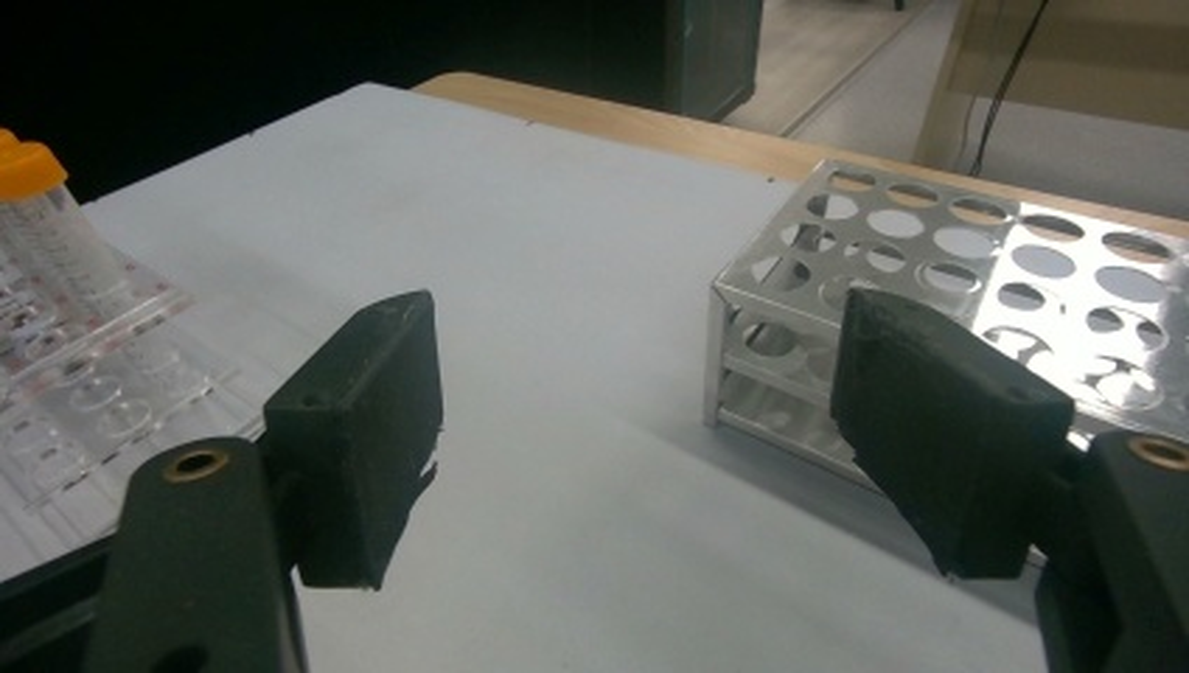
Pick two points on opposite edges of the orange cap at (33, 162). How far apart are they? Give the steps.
Real span: about 1.8 cm
Endpoints: (33, 144), (33, 194)
Apparent span = 194 - 144 = 50 px
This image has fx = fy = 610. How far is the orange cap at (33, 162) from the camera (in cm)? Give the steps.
Distance from the camera = focal length * real span / apparent span = 610 * 1.8 / 50 = 22.0 cm
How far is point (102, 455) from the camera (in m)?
0.226
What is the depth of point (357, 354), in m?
0.081
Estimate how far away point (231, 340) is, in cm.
30.9
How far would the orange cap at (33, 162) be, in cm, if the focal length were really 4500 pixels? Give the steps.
Distance from the camera = focal length * real span / apparent span = 4500 * 1.8 / 50 = 162.0 cm
